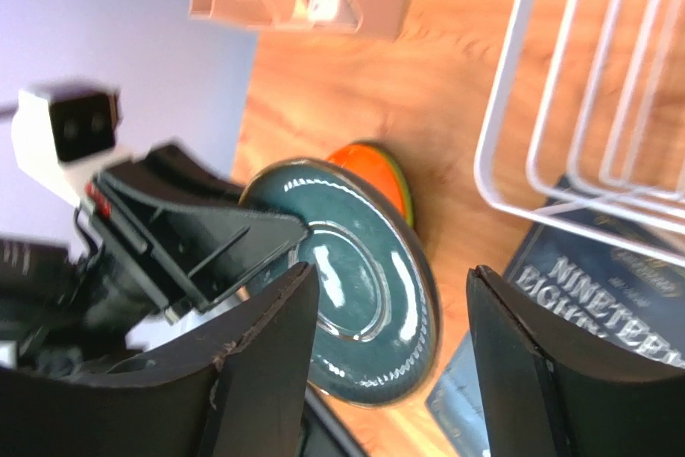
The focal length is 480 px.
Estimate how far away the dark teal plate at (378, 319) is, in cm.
22.9
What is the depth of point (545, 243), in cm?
30.4
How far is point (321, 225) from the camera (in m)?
0.239
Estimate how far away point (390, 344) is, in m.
0.223
